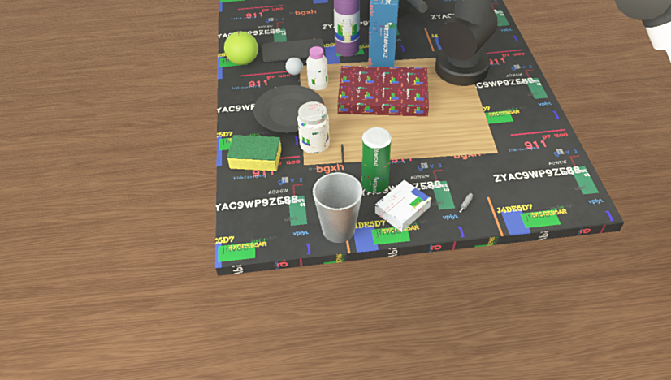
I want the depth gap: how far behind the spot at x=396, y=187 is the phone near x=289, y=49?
That's about 0.33 meters.
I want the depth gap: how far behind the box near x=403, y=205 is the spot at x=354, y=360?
That's about 0.76 meters.
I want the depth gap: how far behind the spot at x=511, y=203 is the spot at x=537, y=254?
That's about 0.98 meters.
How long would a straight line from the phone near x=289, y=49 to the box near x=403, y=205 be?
roughly 0.57 meters
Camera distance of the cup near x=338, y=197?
1.12 meters or so.
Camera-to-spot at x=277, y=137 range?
It's 1.25 meters away.
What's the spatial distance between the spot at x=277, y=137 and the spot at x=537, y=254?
My estimate is 1.27 meters.
